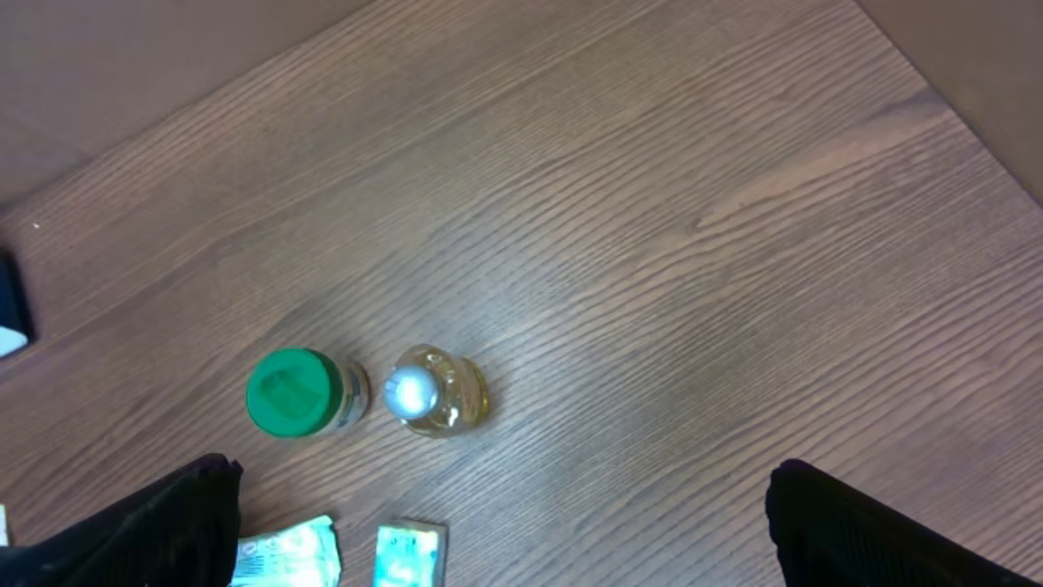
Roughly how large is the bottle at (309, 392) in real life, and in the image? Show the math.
Physical size ≈ 9.4 cm
Endpoints: (246, 392), (367, 392)
Size in pixels = 367 − 246 = 121 px
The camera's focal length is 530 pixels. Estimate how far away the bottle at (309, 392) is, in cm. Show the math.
Distance = focal length × physical size ÷ size in pixels = 530 × 9.4 ÷ 121 = 41.2 cm
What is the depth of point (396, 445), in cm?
45.7
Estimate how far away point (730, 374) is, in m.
0.446
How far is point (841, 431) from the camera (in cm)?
43.0
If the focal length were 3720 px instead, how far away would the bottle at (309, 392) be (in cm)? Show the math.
Distance = focal length × physical size ÷ size in pixels = 3720 × 9.4 ÷ 121 = 289.0 cm
